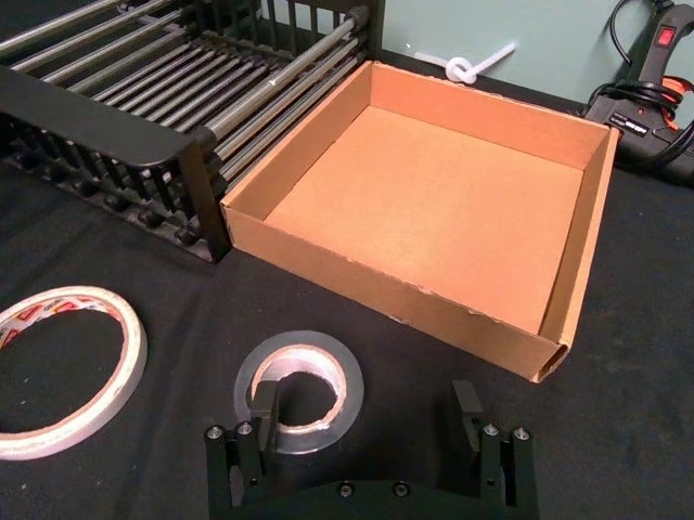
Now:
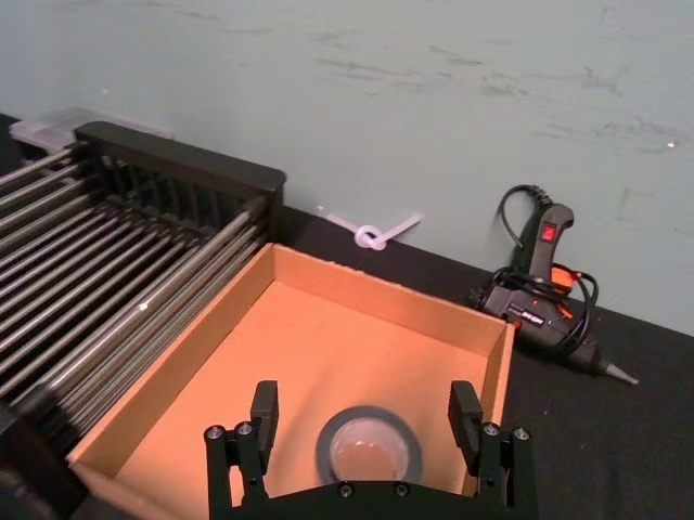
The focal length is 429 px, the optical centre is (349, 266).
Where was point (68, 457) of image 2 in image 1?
[223, 201]
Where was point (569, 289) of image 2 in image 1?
[681, 98]
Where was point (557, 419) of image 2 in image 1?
[653, 220]
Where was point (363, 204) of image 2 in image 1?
[455, 35]
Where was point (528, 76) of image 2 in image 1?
out of view
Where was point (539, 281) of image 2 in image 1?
[649, 86]
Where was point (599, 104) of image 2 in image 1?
out of view
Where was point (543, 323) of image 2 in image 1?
[647, 132]
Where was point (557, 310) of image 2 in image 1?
[664, 120]
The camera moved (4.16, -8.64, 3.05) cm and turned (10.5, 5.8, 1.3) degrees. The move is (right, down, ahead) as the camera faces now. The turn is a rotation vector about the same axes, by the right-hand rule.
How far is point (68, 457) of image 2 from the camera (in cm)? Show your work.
Same point in image 1: (223, 201)
Lens distortion: small
With the camera's turn undone = (223, 201) rotated by (-10.5, -5.8, -1.3) degrees = (175, 283)
Shift in y = 283 - 457 = -174 px
Pixels from centre = 283 - 266 = 17 px
Depth = (focal length × move down - pixels from centre × move ahead) / shift = (429 × (-8.64) - 17 × 3.05) / (-174) = (-3706.56 - 51.85) / (-174) = -3758.41 / (-174) = 21.6 cm
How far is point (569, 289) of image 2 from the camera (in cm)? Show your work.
Same point in image 1: (681, 98)
Lens distortion: small
With the camera's turn undone = (681, 98) rotated by (-10.5, -5.8, -1.3) degrees = (600, 185)
Shift in y = 185 - 289 = -104 px
Pixels from centre = 185 - 266 = -81 px
Depth = (focal length × move down - pixels from centre × move ahead) / shift = (429 × (-8.64) - (-81) × 3.05) / (-104) = (-3706.56 - (-247.05)) / (-104) = -3459.51 / (-104) = 33.3 cm
